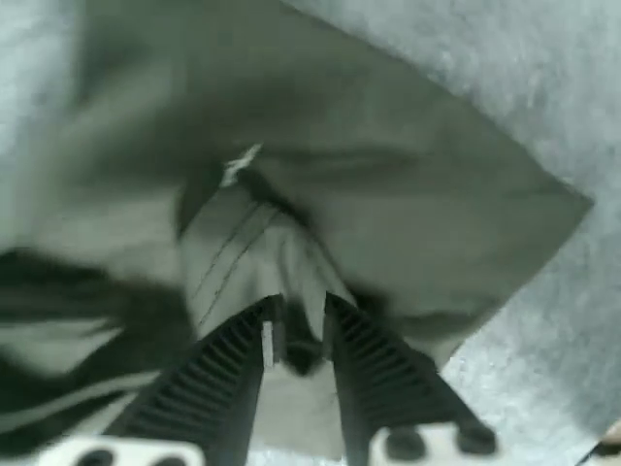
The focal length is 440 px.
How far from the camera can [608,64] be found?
143 millimetres

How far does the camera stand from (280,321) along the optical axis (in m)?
0.122

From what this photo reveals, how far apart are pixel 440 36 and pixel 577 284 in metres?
0.114

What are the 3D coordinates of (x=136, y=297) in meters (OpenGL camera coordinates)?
(-0.062, -0.023, -0.158)

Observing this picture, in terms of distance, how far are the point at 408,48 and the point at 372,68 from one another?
0.051ft

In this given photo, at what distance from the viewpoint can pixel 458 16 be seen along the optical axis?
136 mm

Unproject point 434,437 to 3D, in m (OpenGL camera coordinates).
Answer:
(0.022, -0.035, -0.076)

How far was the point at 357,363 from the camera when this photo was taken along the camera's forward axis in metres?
0.100

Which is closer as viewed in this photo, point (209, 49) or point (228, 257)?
point (209, 49)

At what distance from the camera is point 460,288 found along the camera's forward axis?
16.5 centimetres

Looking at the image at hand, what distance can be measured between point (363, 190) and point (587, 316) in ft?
0.381

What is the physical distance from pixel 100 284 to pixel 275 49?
3.94 inches

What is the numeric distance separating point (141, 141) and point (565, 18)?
0.452 feet

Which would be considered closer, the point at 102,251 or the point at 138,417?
the point at 138,417

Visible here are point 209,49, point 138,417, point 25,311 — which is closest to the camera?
point 138,417

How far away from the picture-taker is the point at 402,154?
145mm

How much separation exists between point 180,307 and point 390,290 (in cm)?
7.8

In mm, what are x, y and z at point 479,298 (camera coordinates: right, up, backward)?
(65, -24, -167)

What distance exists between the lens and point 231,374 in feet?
0.323

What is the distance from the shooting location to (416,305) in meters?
0.167

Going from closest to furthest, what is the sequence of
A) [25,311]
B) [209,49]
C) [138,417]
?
[138,417]
[209,49]
[25,311]

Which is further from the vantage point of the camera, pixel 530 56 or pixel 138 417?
pixel 530 56

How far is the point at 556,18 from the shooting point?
0.137 meters
